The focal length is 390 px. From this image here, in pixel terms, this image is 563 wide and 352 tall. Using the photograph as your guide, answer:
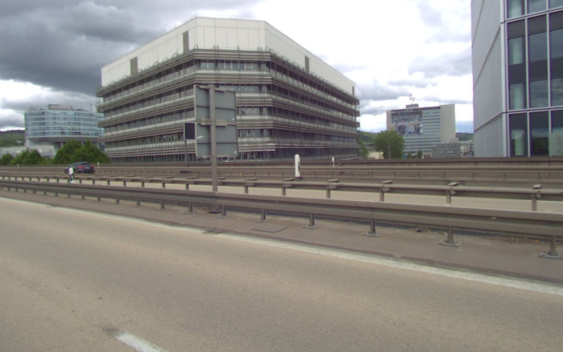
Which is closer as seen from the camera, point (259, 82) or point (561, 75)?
point (561, 75)

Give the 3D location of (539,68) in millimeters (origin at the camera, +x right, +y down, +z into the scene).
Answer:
(23334, -9497, 36004)

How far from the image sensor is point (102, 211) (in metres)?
11.7

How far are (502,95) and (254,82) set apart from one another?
4545 centimetres

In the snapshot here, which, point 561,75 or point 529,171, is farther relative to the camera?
point 561,75

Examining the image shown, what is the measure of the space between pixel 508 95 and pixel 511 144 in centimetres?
451

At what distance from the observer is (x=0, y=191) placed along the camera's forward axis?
825 inches

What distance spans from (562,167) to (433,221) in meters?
14.4

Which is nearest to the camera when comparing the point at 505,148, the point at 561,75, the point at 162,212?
the point at 162,212

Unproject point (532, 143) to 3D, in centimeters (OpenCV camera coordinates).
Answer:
(2309, -294, 3689)

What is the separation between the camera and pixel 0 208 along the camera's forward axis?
1330cm

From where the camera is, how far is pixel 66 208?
43.3 ft

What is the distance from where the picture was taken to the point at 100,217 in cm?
1070

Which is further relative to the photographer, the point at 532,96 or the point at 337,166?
the point at 532,96

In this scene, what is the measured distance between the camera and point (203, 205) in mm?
11153

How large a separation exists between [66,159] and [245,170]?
57430 millimetres

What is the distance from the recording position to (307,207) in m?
7.57

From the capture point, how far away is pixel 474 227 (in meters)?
6.72

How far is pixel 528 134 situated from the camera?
120 ft

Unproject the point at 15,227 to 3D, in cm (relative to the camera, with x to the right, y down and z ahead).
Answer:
(-641, 121, 913)

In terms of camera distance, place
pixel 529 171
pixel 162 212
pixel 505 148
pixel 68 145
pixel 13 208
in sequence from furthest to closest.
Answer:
pixel 68 145
pixel 505 148
pixel 529 171
pixel 13 208
pixel 162 212

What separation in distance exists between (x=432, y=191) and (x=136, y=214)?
7.63 metres

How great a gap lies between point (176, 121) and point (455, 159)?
6548cm
